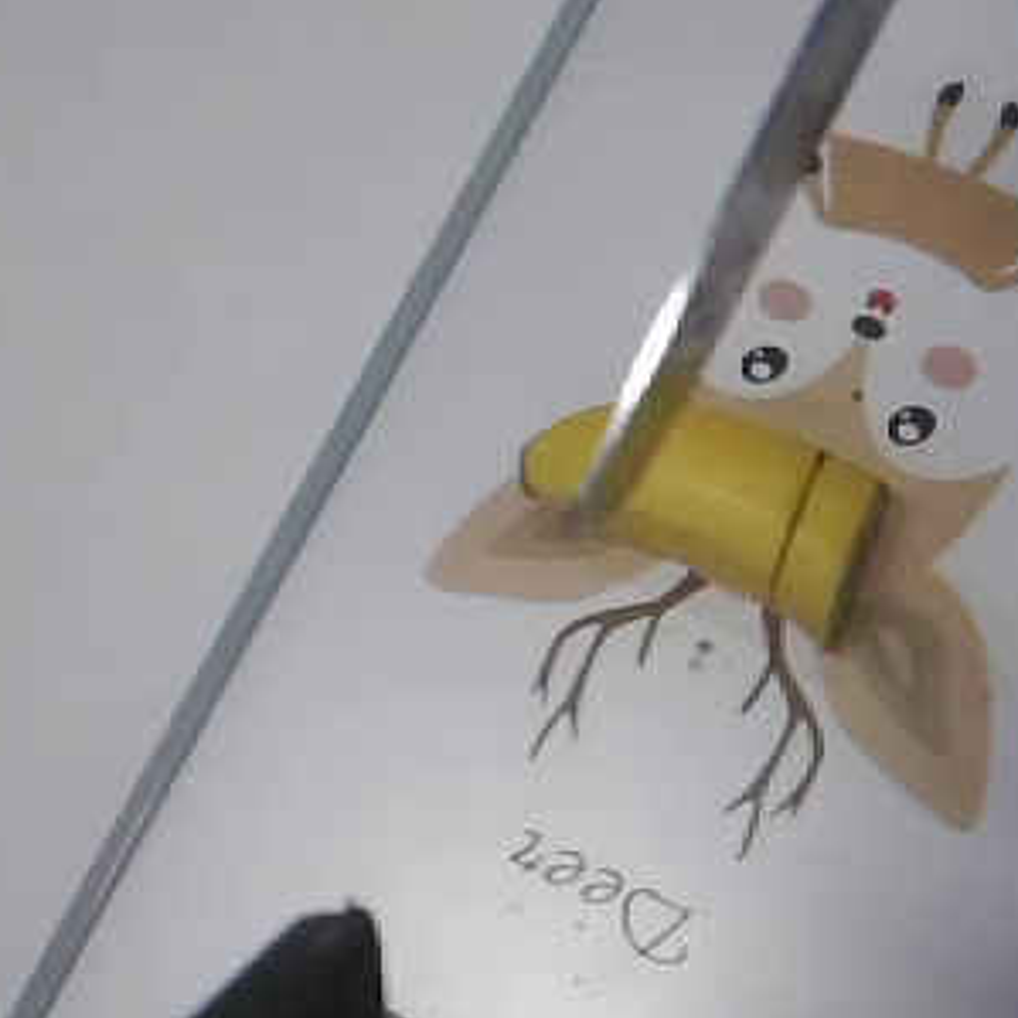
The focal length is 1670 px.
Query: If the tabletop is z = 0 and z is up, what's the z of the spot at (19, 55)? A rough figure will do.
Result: It's 0 cm up.
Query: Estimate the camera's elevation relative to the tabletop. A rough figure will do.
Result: It's 38 cm up.
